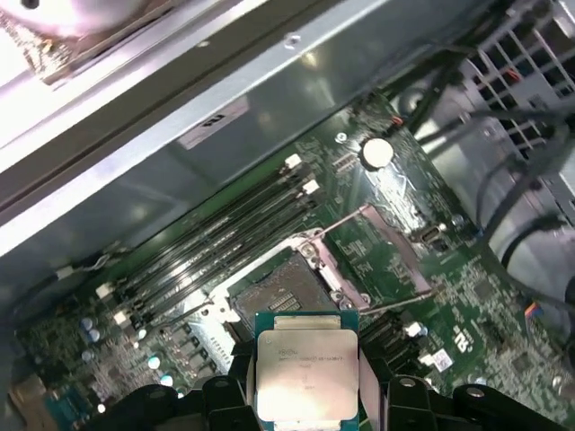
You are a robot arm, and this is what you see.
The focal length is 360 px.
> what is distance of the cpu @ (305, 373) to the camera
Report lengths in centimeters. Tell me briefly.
The camera is separated from the cpu @ (305, 373) by 14.4 cm.
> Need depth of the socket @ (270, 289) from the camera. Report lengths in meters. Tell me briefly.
In camera coordinates, the socket @ (270, 289) has a depth of 0.244 m.
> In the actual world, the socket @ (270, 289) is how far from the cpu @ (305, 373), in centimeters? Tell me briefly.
The cpu @ (305, 373) lies at a distance from the socket @ (270, 289) of about 10.3 cm.
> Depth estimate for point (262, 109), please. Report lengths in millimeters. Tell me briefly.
In this image, the depth of point (262, 109) is roughly 156 mm.
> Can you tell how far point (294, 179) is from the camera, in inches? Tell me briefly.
Point (294, 179) is at a depth of 9.4 in.
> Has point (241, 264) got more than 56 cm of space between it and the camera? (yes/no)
no
